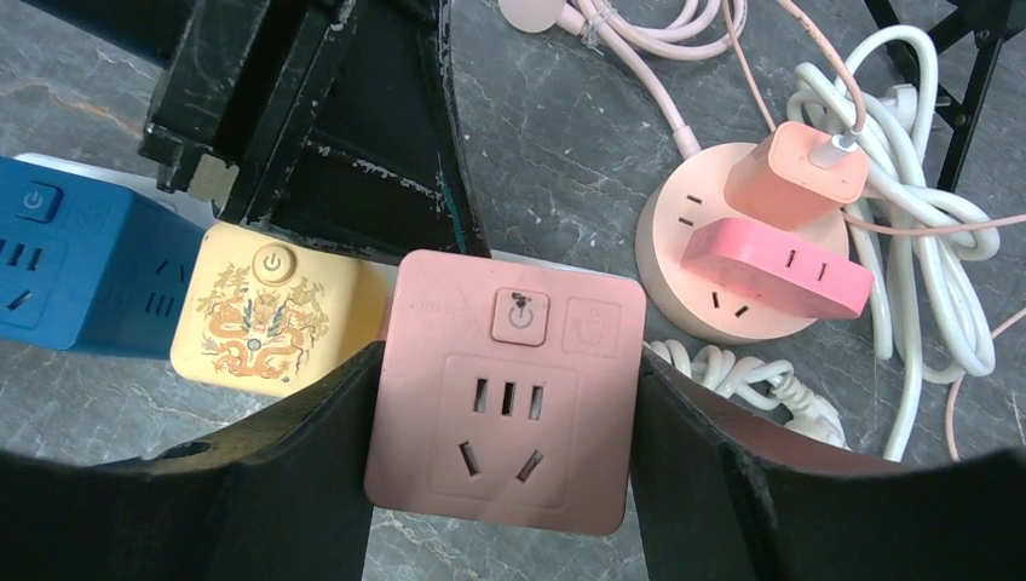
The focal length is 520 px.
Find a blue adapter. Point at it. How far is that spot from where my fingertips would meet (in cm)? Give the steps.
Where the fingertips would meet: at (504, 351), depth ≈ 15.0 cm
Blue adapter: at (97, 247), depth ≈ 17.5 cm
Ahead = object depth − fingertip depth = 17.5 − 15.0 = 2.5 cm
Right of the fingertips ≈ -13.8 cm
Down from the fingertips ≈ -3.2 cm
Total distance = √(ahead² + right² + down²) = √(2.5² + (-13.8)² + (-3.2)²) = 14.4 cm
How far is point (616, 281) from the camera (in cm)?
12.4
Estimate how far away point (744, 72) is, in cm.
29.2
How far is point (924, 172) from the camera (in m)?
0.297
